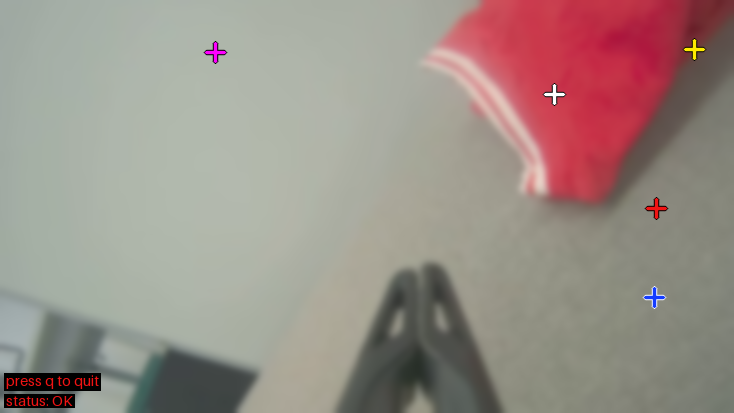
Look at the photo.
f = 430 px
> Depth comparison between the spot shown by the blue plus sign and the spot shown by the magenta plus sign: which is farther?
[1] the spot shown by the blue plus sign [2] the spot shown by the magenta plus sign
2
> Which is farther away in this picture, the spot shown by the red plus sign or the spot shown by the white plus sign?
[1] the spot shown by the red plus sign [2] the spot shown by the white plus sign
2
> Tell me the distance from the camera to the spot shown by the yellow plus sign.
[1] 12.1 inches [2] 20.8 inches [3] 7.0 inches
3
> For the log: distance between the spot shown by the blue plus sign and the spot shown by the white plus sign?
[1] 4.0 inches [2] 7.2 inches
1
